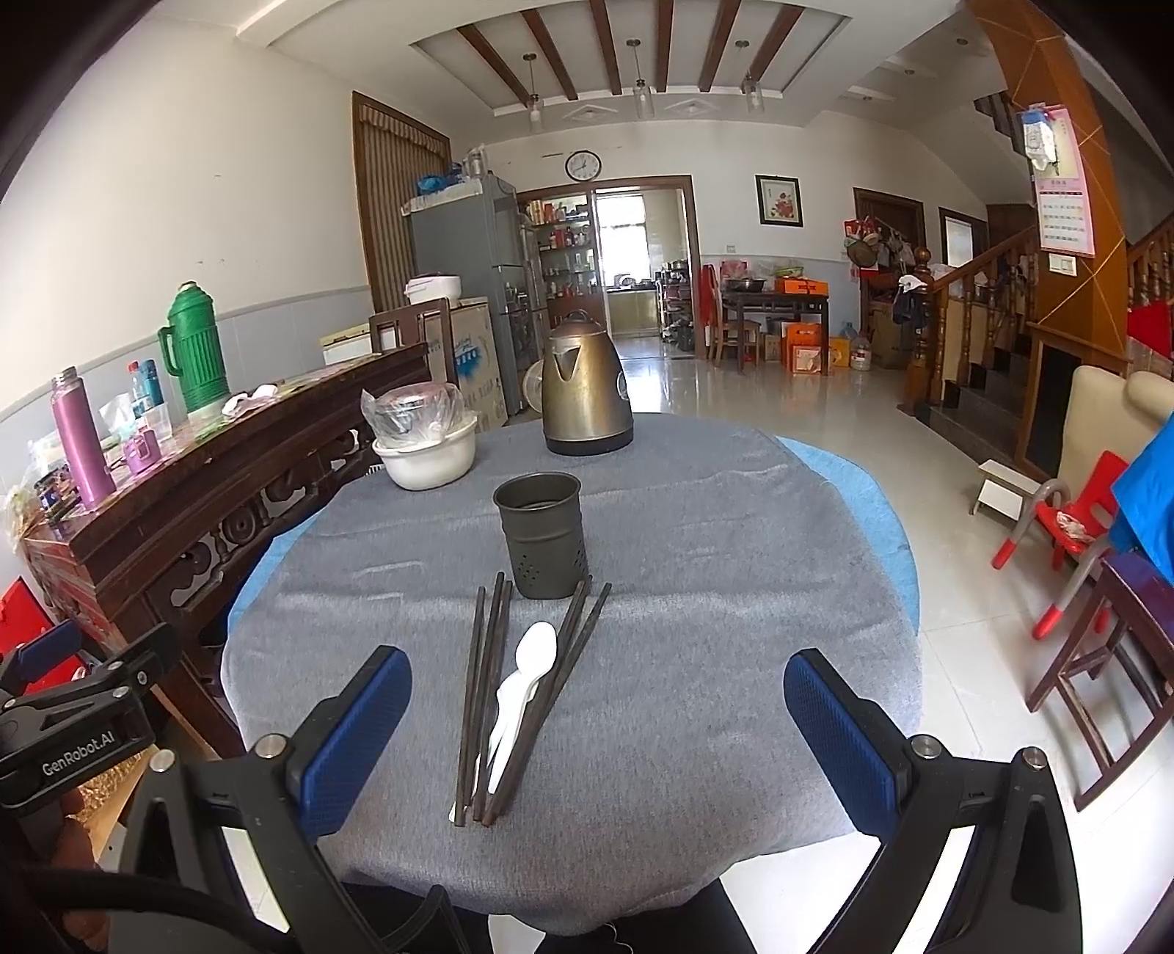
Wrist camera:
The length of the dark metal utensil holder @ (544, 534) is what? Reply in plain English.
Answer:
Looks like 0.116 m.
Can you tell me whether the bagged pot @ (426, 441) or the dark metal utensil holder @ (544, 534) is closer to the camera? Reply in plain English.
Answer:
It looks like the dark metal utensil holder is nearer.
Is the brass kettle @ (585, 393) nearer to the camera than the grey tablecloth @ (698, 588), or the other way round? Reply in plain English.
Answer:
The grey tablecloth is closer.
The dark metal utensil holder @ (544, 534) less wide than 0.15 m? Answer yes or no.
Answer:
yes
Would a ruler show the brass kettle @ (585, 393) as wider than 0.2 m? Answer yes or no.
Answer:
no
